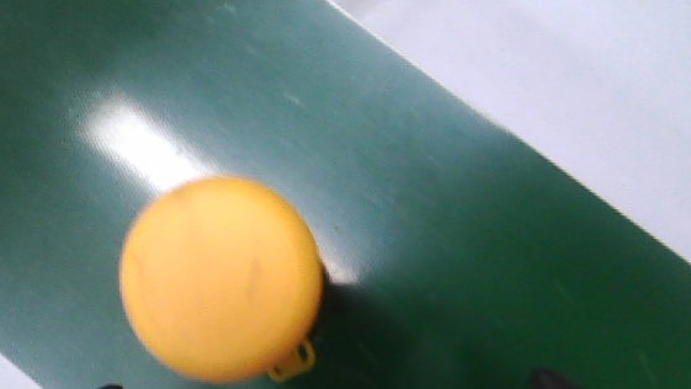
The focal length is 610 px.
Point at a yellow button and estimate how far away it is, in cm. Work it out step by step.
Pixel: (221, 275)
Endpoints: (189, 183), (253, 376)
Size in pixels = sqrt((253 - 189)^2 + (376 - 183)^2) = 203 px
True size: about 3.8 cm
Depth = focal length * true size / size in pixels = 610 * 3.8 / 203 = 11.4 cm
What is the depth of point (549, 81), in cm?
26.0
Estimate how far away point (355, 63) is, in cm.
18.8
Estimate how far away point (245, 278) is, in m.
0.109
